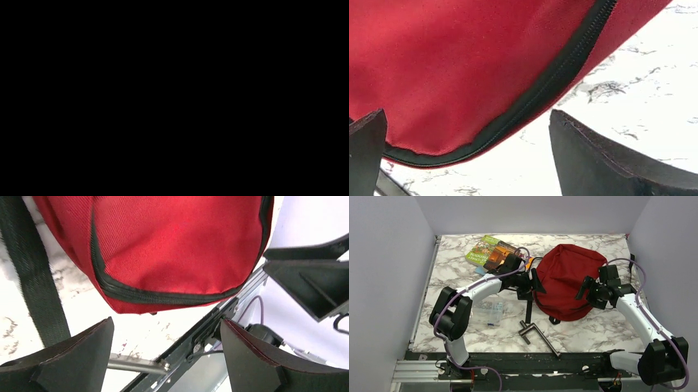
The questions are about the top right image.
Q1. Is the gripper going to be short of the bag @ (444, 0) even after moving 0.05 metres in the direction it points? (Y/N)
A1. Y

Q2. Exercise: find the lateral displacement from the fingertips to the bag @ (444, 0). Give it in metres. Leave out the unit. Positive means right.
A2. -0.016

